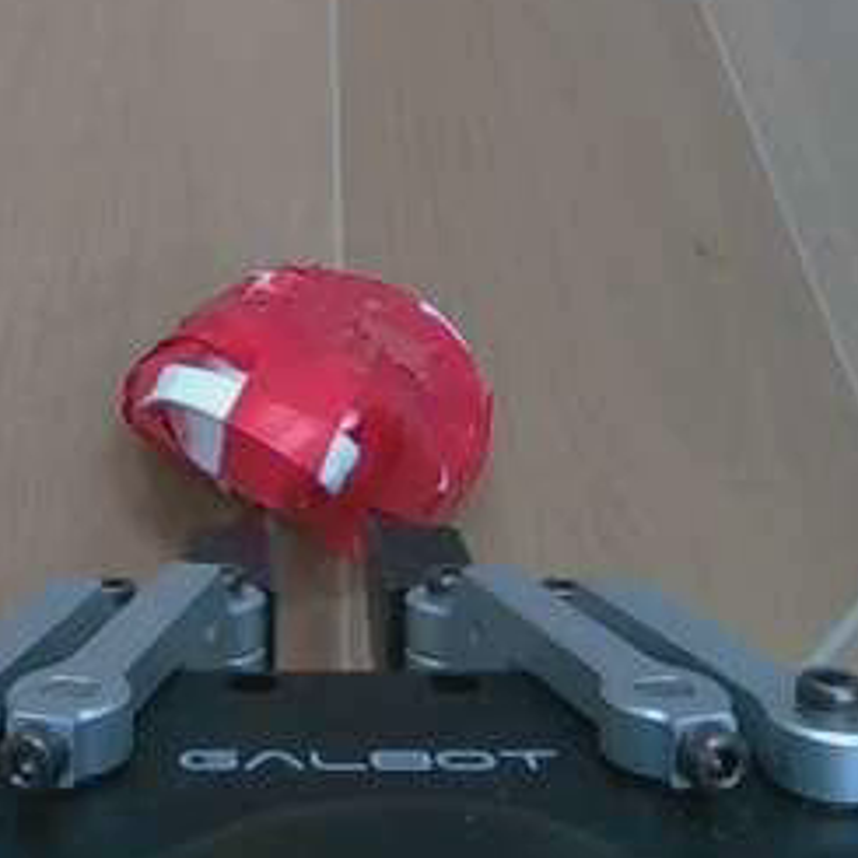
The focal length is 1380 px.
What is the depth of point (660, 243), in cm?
37.2
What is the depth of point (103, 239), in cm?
30.6
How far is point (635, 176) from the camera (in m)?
0.392
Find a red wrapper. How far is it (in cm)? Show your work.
Pixel: (316, 390)
Edges: (187, 317), (474, 479)
Size in the image = sqrt((474 - 187)^2 + (479 - 317)^2) = 330 px
True size: about 6.1 cm
Distance = focal length * true size / size in the image = 1380 * 6.1 / 330 = 25.5 cm
